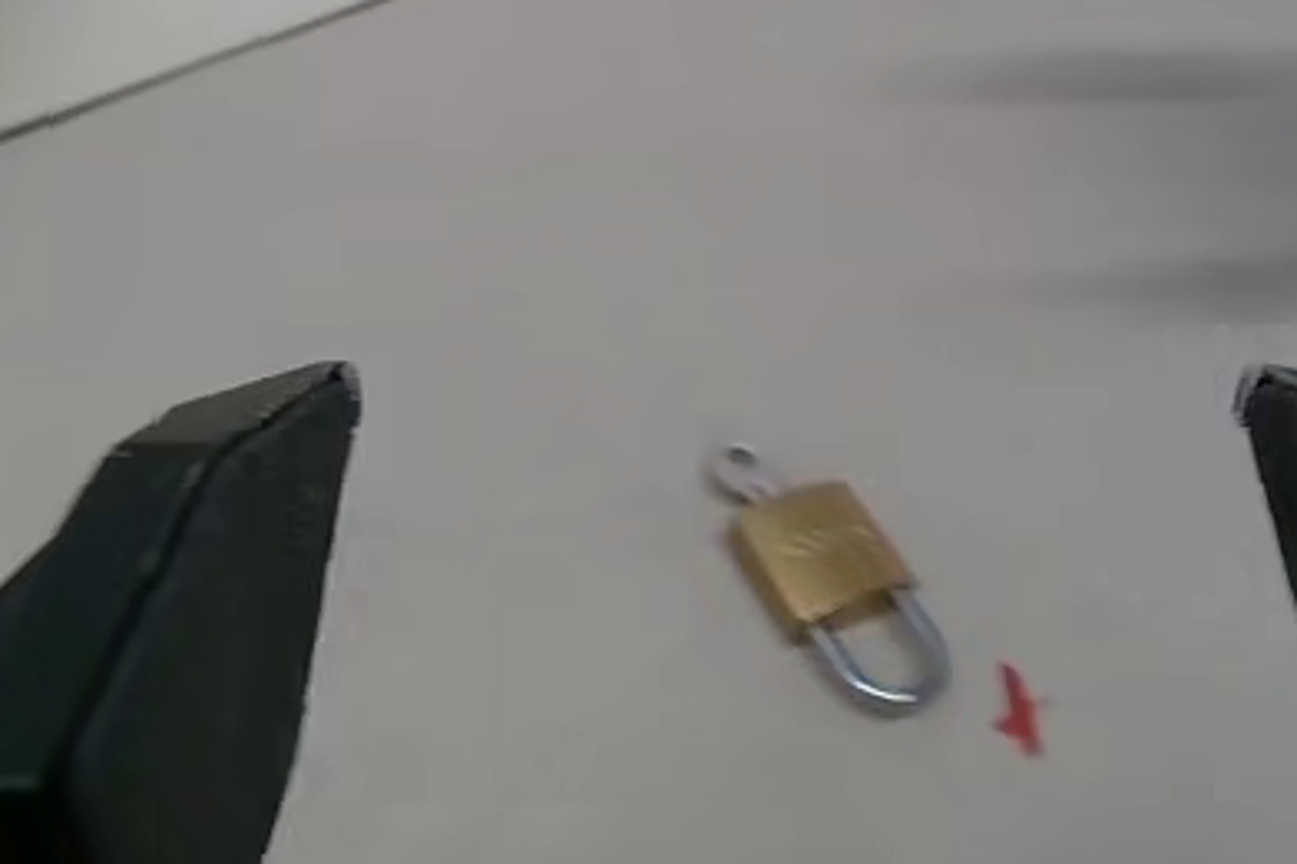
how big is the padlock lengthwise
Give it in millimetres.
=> 56mm
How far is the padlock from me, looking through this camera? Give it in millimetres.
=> 215mm
